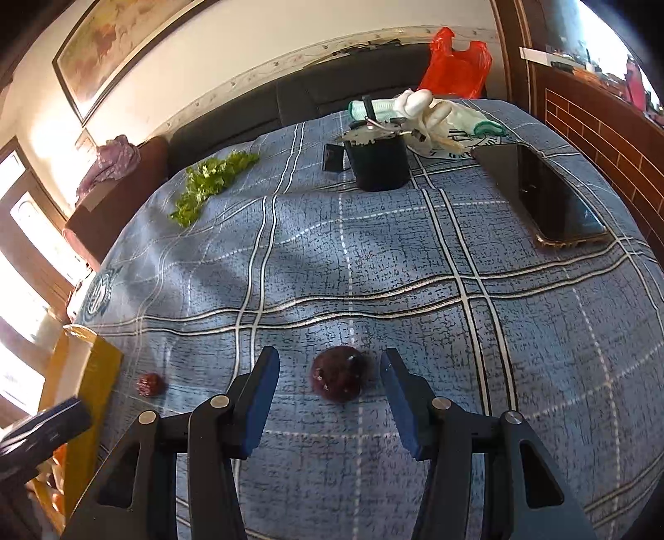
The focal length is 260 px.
Before I do anything, I need to know how wide the dark purple round fruit @ (x=338, y=374) is. -> 1.1 in
Tell me the distance from the viewpoint to the black pot @ (x=380, y=162). -> 8.0 in
Is the red fruit @ (x=150, y=384) nearer to the camera than the dark purple round fruit @ (x=338, y=374), or the other way round? -> the dark purple round fruit
